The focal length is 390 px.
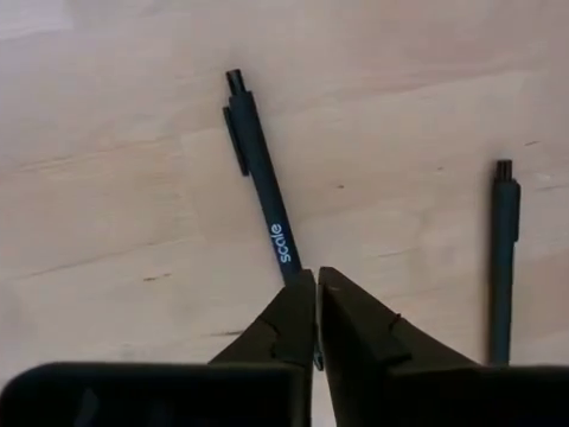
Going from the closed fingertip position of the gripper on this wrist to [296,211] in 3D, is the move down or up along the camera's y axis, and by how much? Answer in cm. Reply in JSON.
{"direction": "up", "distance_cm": 2.1}

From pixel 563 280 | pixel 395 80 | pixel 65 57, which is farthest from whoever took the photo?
pixel 563 280

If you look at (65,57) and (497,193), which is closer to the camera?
(65,57)

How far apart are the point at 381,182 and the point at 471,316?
0.092 m

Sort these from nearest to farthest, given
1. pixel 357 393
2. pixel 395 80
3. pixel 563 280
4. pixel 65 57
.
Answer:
pixel 357 393
pixel 65 57
pixel 395 80
pixel 563 280

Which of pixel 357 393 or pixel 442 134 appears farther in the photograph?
pixel 442 134

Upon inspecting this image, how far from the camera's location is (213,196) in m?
0.170

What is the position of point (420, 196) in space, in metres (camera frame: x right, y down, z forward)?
(0.065, -0.008, 0.185)

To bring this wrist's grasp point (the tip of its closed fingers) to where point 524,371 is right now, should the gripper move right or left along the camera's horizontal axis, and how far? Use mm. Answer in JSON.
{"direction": "right", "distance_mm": 16}

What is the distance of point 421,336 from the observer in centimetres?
6.6

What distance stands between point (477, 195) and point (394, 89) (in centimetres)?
6.7

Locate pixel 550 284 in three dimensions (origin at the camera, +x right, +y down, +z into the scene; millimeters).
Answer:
(143, 38, 210)

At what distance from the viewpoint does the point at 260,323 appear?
0.231 ft

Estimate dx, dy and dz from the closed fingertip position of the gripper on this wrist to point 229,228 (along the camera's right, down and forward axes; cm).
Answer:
(-3.1, -1.4, 6.5)

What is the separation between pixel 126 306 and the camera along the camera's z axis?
0.576 feet

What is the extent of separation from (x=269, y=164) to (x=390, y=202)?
6.2 cm

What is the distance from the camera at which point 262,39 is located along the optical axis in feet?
0.518

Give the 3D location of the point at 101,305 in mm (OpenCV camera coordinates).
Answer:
(-85, 43, 173)

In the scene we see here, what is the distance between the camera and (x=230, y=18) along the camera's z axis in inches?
6.06

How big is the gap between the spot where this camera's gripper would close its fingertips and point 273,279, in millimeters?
76

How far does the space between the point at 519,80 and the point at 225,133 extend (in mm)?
137

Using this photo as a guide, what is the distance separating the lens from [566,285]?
21.1cm

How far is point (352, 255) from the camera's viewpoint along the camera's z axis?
187 millimetres

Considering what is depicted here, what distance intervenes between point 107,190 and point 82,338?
7.3cm

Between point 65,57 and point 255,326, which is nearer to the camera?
point 255,326

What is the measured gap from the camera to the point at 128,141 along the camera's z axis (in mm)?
159

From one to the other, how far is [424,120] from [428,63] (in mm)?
24
